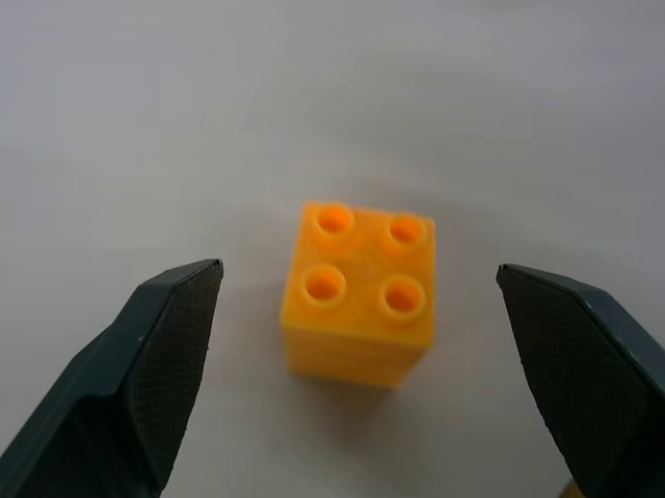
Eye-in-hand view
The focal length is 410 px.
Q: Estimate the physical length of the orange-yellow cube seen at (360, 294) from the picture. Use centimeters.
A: Around 4.7 cm long.
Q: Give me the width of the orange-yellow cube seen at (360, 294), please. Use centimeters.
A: Approximately 3.2 cm.
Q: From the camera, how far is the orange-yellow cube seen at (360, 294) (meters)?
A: It's 0.090 m away.
